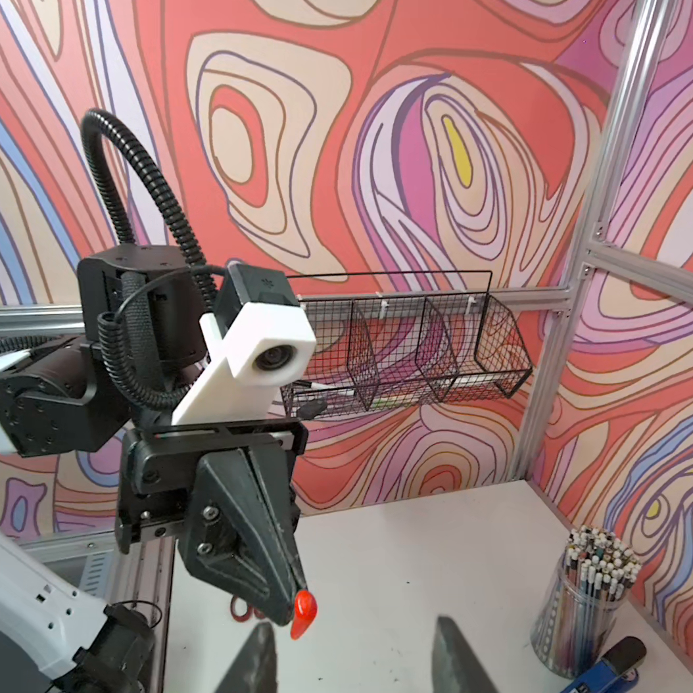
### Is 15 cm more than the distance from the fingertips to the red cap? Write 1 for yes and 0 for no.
1

